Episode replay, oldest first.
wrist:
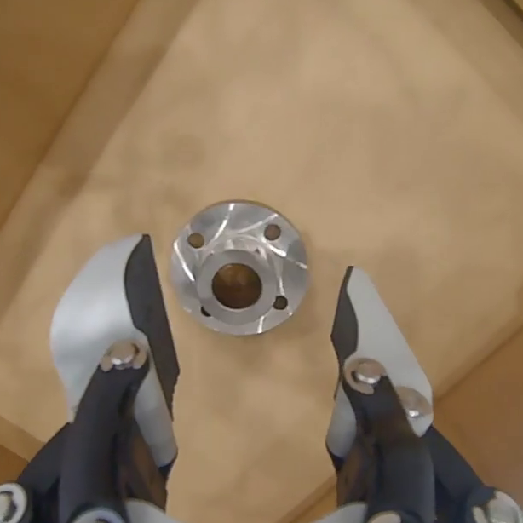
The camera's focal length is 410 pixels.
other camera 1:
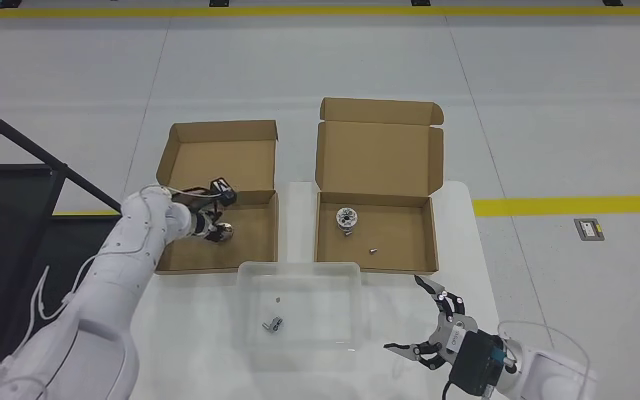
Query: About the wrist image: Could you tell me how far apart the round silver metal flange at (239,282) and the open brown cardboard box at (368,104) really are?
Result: ~80 millimeters
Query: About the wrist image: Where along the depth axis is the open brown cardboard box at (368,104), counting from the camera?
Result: ~143 millimeters
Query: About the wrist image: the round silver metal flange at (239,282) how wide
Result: ~53 millimeters
